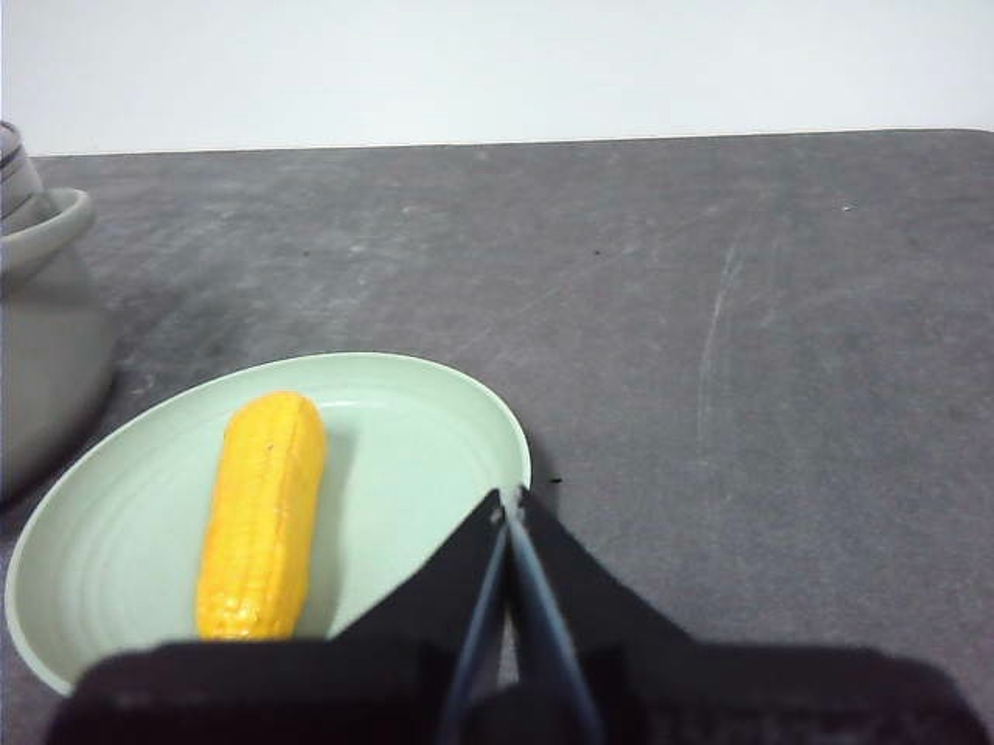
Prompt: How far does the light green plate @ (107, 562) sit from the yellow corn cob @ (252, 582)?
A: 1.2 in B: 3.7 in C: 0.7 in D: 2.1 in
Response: B

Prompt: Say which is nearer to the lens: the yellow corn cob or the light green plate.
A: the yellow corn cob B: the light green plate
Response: A

